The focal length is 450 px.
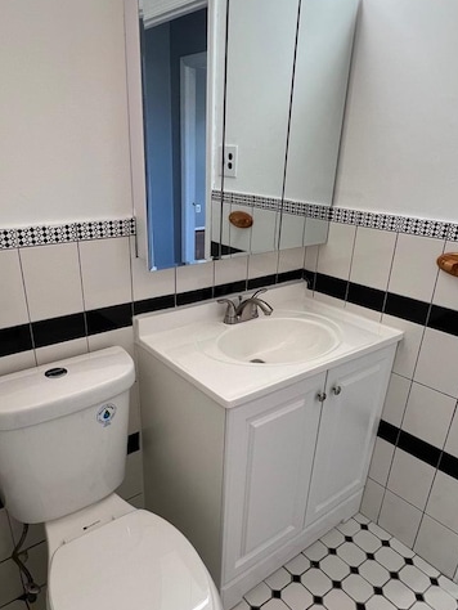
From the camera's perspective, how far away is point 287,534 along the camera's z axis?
1513 mm

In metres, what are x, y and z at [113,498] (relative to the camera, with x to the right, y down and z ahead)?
(-0.35, 0.58, 1.30)

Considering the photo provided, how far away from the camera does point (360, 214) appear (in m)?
1.65

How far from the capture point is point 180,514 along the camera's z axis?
144cm

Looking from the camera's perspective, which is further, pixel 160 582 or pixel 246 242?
pixel 246 242

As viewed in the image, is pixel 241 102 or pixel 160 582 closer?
pixel 160 582

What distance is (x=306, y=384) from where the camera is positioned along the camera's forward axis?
4.29ft

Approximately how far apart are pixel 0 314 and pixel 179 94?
76 centimetres

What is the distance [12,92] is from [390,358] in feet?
4.48

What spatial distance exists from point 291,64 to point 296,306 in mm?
816

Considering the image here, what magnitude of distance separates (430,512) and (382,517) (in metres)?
0.23

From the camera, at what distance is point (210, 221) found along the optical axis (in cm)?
146

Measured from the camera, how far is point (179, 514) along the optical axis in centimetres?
145

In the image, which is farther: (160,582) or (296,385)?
(296,385)

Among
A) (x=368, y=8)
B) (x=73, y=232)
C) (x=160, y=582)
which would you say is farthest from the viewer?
(x=368, y=8)

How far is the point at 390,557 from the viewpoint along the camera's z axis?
5.43 feet

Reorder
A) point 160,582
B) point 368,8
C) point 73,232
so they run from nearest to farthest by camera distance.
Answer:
point 160,582, point 73,232, point 368,8

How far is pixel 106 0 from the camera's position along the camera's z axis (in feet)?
3.79

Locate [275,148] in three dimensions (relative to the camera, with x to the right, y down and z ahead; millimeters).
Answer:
(145, -495, 1534)

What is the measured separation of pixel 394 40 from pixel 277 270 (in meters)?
0.79

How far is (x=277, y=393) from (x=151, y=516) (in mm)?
497

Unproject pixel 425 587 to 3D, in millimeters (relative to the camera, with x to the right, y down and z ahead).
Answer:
(682, 995, 1548)

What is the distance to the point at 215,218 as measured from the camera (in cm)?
147
